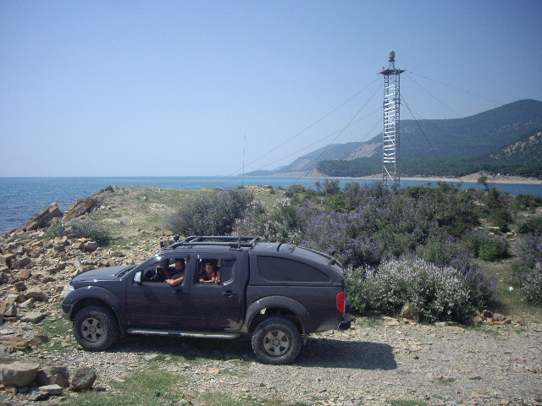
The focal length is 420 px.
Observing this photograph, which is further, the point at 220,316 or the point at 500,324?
the point at 500,324

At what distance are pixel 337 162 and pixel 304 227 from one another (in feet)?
186

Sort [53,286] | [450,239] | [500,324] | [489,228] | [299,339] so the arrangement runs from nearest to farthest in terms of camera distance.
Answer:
1. [299,339]
2. [500,324]
3. [53,286]
4. [450,239]
5. [489,228]

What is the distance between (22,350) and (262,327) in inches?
158

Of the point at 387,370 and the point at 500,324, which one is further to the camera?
the point at 500,324

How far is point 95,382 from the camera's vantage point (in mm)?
5684

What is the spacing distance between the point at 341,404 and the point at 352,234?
8.49 metres

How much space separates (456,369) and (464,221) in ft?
40.1

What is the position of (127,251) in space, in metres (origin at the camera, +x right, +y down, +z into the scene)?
(-5.34, 1.81, 15.52)

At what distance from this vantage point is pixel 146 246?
16172 mm

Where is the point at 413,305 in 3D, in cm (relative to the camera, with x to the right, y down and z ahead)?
(326, 235, 953)

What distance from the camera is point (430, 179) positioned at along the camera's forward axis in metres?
49.1

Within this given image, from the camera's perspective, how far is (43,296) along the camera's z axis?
10.3 m

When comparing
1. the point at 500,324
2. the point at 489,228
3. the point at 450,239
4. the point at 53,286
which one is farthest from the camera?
the point at 489,228

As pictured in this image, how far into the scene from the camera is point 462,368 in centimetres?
681

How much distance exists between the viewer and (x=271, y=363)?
6754 millimetres

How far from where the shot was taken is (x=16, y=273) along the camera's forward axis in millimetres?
13031

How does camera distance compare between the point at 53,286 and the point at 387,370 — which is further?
the point at 53,286

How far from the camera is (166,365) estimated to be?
6637mm

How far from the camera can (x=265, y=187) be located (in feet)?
126

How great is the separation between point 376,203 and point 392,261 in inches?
202

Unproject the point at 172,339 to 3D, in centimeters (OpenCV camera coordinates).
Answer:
(-186, 257, 785)

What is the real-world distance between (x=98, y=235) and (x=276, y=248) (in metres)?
11.9
